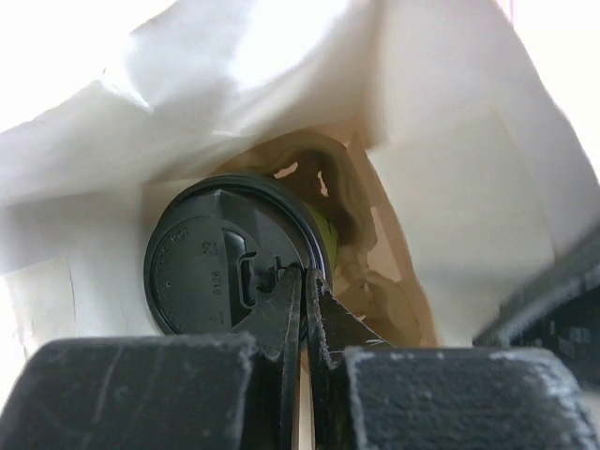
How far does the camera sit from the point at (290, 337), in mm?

78 mm

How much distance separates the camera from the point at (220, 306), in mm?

151 mm

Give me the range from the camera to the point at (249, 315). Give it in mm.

93 mm

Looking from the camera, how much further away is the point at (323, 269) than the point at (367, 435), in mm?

121 mm

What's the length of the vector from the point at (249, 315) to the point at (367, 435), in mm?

67 mm

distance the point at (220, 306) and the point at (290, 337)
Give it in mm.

80 mm

